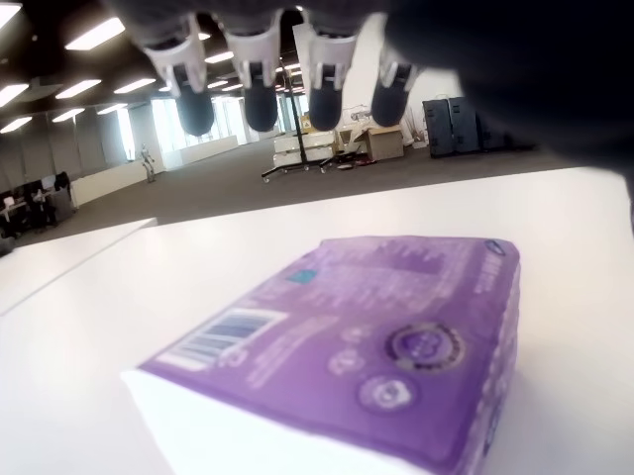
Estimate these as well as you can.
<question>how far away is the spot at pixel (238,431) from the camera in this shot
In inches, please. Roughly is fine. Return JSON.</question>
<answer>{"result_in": 3}</answer>
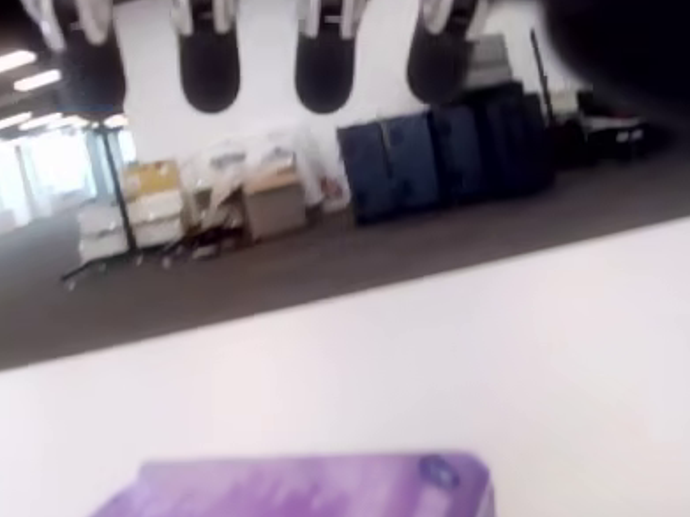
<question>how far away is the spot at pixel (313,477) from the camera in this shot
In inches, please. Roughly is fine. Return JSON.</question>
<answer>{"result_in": 6}</answer>
